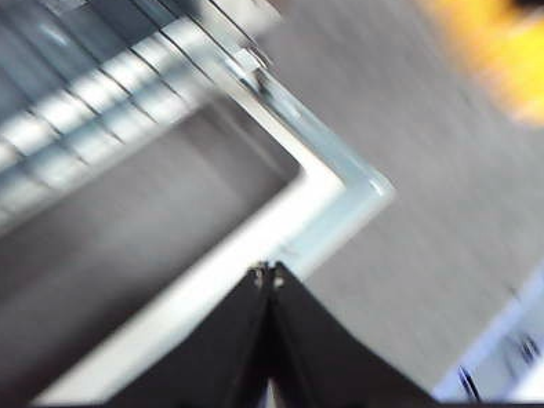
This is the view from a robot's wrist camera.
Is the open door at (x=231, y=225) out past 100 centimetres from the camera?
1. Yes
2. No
2
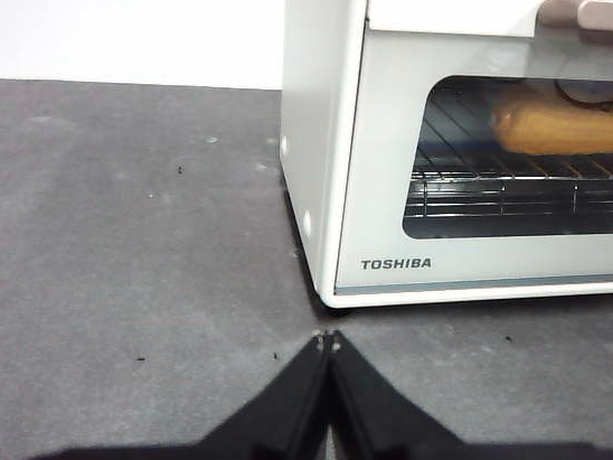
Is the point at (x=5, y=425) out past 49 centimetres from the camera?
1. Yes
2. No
2
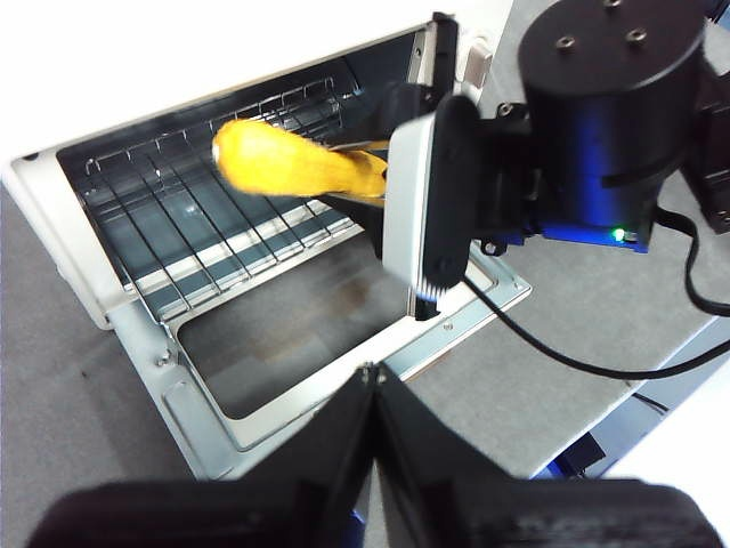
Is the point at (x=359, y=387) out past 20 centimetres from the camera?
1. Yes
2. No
2
